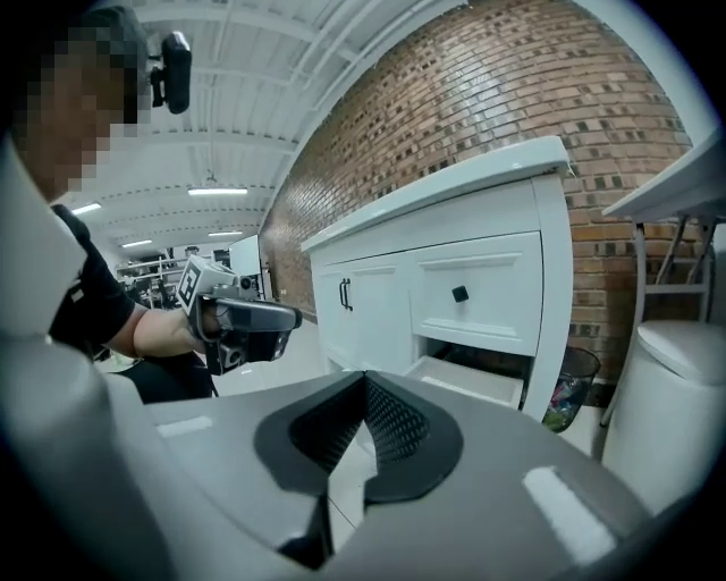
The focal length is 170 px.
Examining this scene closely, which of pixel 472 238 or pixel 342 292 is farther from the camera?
pixel 342 292

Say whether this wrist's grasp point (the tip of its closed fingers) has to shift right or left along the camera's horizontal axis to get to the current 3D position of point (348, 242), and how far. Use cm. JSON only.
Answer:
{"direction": "left", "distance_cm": 5.2}

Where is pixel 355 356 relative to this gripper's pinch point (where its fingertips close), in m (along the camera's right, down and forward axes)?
(-0.032, 0.230, 0.584)

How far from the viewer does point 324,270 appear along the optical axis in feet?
2.573

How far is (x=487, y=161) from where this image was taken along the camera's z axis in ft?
0.693

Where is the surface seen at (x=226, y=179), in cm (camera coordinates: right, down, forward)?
(-262.1, -207.4, 240.4)

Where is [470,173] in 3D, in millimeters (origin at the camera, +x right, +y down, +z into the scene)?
(184, -203, 239)

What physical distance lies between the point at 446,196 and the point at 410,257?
162mm

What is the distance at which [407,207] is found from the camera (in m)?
0.372

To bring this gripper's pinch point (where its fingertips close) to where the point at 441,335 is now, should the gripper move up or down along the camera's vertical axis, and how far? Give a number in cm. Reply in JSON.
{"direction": "down", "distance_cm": 5.4}

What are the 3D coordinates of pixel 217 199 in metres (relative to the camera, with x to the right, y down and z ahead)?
(-3.244, -1.984, 2.834)

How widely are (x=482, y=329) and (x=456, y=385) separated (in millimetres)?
170

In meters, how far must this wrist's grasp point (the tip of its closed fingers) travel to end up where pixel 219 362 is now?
0.216

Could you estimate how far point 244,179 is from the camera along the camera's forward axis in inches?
101.40

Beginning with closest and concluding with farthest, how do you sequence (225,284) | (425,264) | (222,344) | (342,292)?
(222,344), (225,284), (425,264), (342,292)

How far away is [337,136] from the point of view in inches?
52.02

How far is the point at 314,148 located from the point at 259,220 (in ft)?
10.196

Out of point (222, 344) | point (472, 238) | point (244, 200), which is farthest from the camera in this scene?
point (244, 200)

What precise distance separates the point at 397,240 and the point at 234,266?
4.108 metres

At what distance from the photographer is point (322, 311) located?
86.8cm

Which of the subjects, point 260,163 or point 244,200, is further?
point 244,200

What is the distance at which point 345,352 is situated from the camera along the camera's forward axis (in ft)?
2.456

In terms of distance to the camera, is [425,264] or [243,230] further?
[243,230]

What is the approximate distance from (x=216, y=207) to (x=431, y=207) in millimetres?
4923

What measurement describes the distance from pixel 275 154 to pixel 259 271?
217.6 cm

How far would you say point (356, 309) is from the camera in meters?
0.634

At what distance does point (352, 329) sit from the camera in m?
0.677
